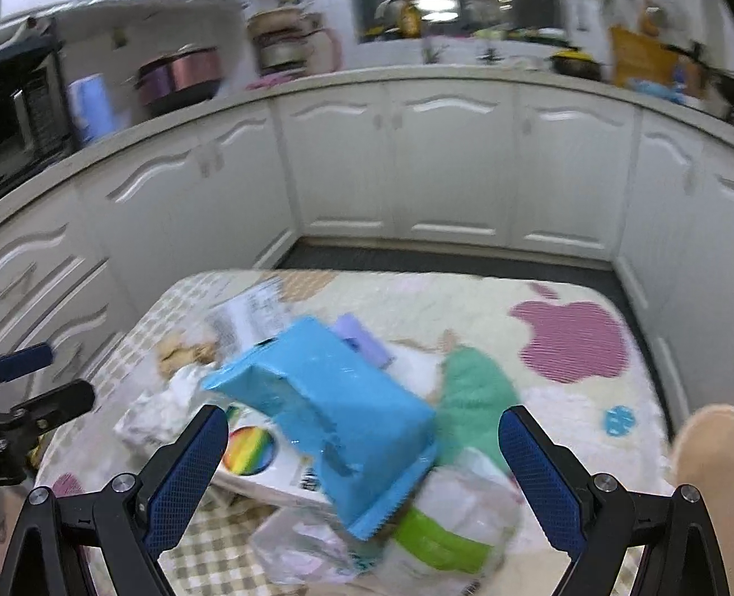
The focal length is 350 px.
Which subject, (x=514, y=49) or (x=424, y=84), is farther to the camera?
(x=514, y=49)

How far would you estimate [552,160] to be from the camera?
3.410ft

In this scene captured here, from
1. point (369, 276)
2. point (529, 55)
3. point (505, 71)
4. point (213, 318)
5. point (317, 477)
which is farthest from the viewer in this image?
point (529, 55)

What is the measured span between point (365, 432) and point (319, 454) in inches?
1.01

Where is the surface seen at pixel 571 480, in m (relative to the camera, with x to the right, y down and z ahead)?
(0.050, 0.043, 0.064)

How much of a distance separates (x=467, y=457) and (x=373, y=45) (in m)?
1.83

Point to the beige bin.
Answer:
(727, 500)

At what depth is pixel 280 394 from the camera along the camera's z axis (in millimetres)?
163

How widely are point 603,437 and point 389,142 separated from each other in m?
1.21

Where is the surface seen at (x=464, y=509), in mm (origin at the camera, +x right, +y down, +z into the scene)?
(49, 103, 143)

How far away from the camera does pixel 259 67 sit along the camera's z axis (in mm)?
1429

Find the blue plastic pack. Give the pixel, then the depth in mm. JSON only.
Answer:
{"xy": [332, 410], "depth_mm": 152}

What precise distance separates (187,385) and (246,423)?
0.170ft

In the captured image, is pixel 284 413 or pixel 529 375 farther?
pixel 529 375

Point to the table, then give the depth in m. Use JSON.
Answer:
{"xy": [568, 404], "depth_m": 0.236}

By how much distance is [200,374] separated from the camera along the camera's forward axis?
21.4 centimetres

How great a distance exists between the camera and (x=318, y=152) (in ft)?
4.24

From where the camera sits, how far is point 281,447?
0.17 meters

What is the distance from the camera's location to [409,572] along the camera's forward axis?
0.14m

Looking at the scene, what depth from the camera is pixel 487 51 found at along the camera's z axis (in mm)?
1198
